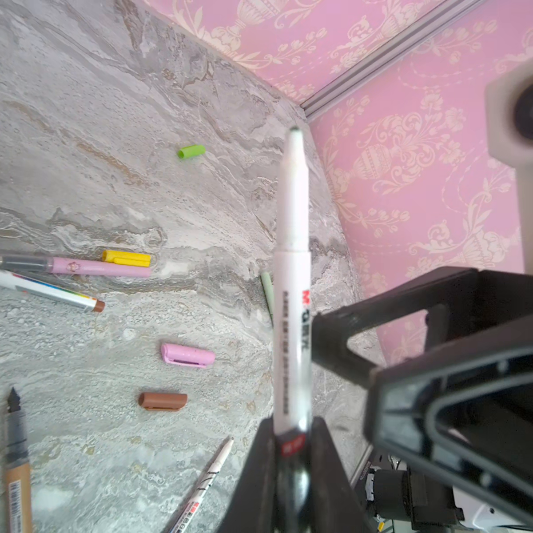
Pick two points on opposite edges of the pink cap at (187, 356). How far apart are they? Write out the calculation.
Real size: about 5.7 cm
Endpoints: (160, 351), (214, 361)
Size in the image = sqrt((214 - 160)^2 + (361 - 351)^2) = 55 px
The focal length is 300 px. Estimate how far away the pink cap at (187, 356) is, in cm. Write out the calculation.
Depth = focal length * real size / size in the image = 300 * 5.7 / 55 = 31.1 cm
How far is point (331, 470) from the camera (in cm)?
7.0
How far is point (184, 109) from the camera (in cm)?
41.8
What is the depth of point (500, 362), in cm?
7.1
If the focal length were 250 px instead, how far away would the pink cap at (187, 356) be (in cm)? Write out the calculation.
Depth = focal length * real size / size in the image = 250 * 5.7 / 55 = 25.9 cm
